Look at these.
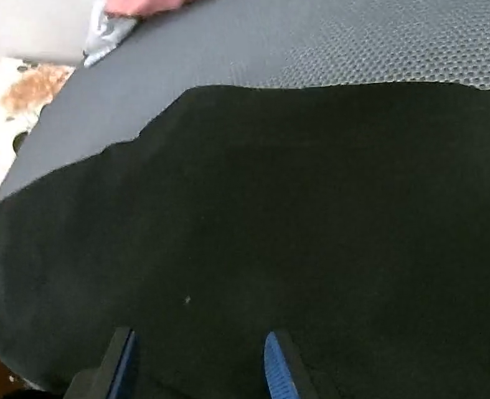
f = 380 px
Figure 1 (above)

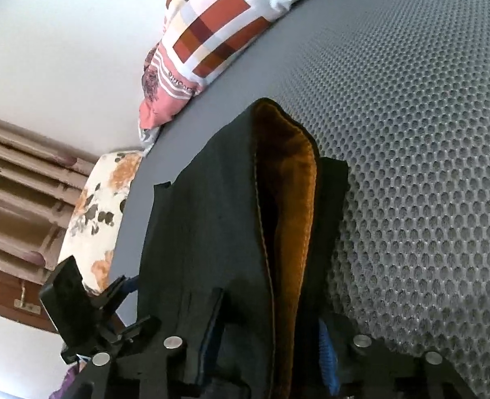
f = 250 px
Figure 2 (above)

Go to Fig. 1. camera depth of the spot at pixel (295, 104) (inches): 8.7
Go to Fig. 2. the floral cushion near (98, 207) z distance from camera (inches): 34.9
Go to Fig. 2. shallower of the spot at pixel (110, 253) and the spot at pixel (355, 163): spot at pixel (355, 163)
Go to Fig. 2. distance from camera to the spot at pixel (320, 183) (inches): 4.8
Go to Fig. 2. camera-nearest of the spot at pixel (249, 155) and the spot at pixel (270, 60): spot at pixel (249, 155)
